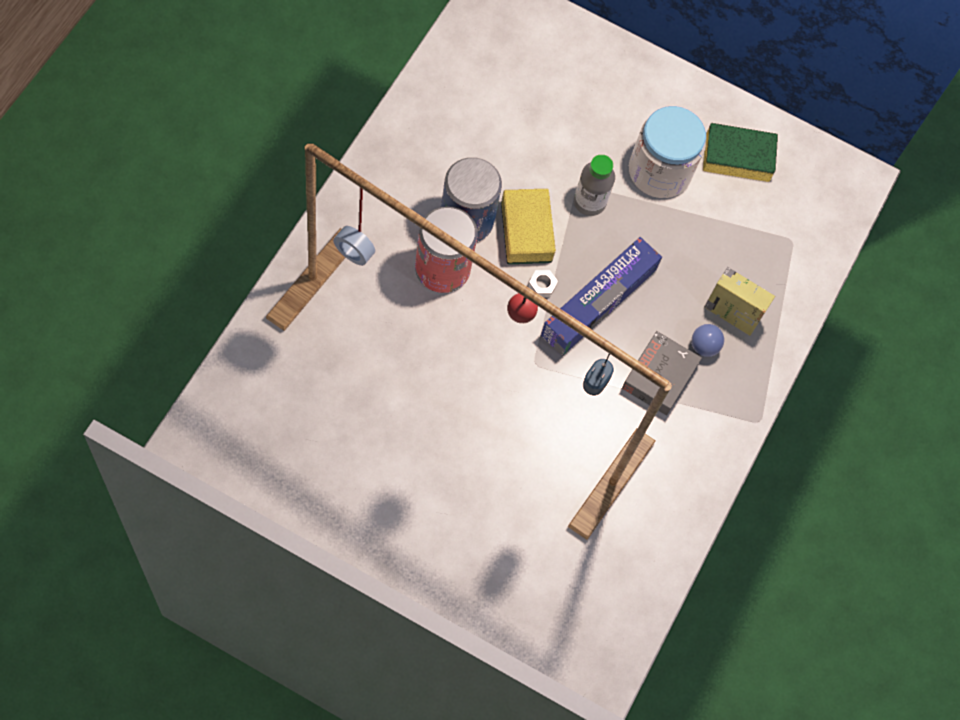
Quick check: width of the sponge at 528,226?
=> 0.07 meters
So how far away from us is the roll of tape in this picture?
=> 1.81 meters
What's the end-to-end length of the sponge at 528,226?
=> 0.10 meters
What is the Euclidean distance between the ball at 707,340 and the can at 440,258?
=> 0.36 meters
